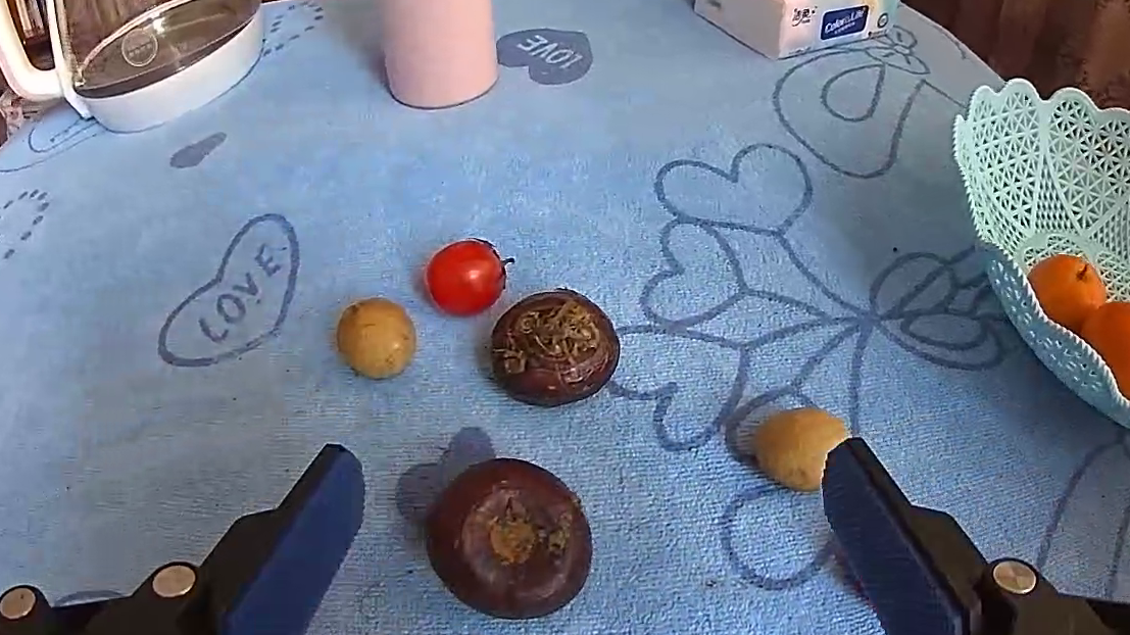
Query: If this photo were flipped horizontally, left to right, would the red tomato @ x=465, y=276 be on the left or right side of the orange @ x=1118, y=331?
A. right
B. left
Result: A. right
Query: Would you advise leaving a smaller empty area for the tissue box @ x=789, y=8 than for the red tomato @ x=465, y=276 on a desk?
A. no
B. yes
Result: A. no
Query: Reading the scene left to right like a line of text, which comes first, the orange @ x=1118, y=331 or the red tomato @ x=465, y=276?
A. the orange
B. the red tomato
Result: B. the red tomato
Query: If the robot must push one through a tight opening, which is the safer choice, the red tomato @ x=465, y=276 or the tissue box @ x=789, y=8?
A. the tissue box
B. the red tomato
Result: B. the red tomato
